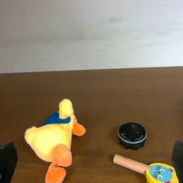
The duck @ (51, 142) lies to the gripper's left.
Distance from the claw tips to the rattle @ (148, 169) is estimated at 0.188 m.
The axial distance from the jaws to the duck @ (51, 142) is 0.132 m.
